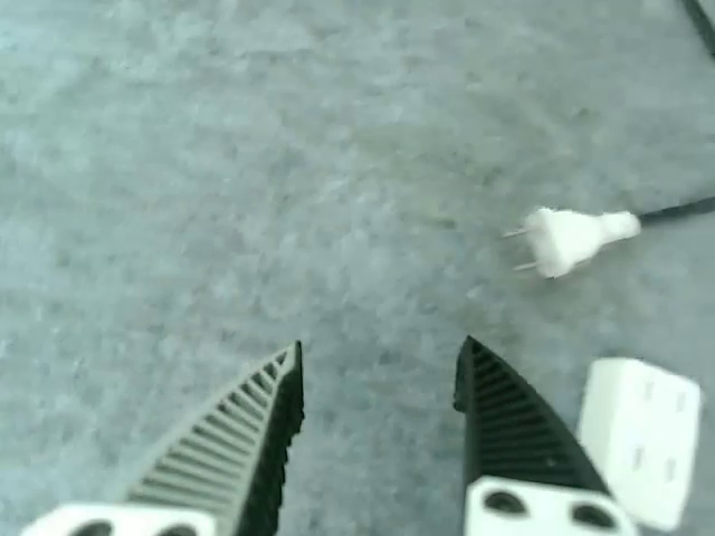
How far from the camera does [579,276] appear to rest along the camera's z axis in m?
0.19

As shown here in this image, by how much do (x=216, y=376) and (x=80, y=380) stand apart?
0.134ft

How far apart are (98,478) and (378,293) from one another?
104mm

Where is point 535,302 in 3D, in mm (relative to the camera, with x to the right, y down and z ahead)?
(65, 13, 184)

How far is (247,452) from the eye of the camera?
0.09m

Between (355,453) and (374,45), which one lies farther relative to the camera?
(374,45)

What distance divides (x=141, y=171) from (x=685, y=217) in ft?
0.67

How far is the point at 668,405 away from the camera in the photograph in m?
0.16

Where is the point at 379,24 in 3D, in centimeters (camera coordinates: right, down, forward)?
(0.9, -9.2, 19.2)

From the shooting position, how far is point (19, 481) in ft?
0.49

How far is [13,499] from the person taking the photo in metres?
0.15

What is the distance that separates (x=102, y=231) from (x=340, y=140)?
0.09 metres

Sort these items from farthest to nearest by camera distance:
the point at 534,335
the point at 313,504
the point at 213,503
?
the point at 534,335, the point at 313,504, the point at 213,503

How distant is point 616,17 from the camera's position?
20.8cm

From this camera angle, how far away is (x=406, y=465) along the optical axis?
0.17 meters

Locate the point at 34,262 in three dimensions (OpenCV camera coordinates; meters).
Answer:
(-0.102, -0.001, 0.161)

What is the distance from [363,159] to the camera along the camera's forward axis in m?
0.18

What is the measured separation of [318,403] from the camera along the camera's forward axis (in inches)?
6.57

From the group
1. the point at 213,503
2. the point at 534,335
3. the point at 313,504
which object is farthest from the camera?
the point at 534,335

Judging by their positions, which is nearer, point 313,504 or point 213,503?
point 213,503

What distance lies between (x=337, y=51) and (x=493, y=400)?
14.1 cm

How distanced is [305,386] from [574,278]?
0.11 meters

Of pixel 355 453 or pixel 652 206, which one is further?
pixel 652 206
